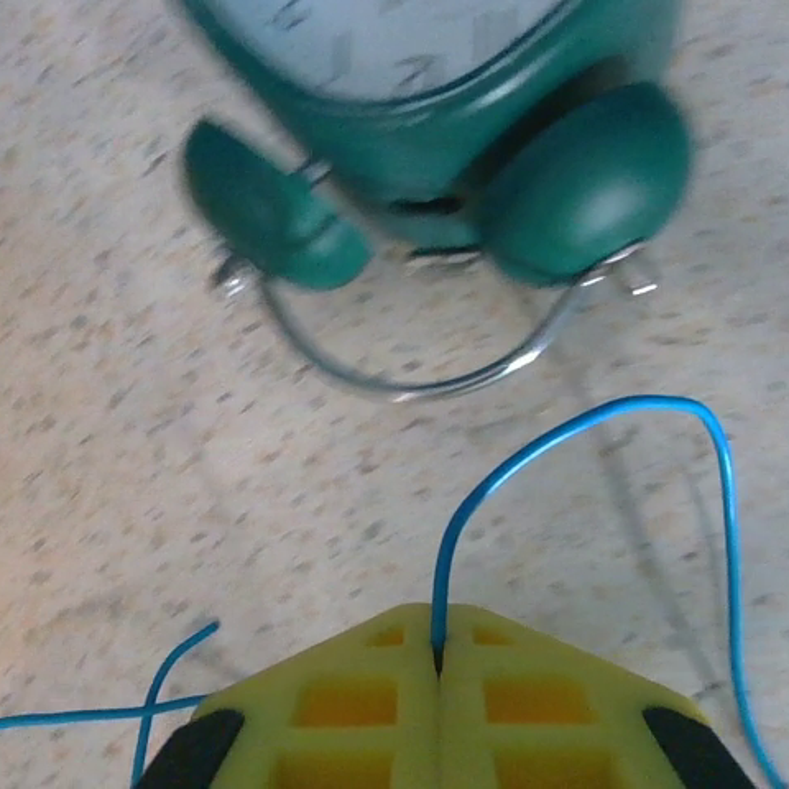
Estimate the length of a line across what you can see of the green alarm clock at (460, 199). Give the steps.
Actual span ≈ 7.4 cm
Opposite edges: (193, 199), (679, 199)
Apparent span = 679 - 193 = 486 px
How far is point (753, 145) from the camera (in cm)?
12.3
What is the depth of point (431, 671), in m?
0.071
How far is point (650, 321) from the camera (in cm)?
12.3
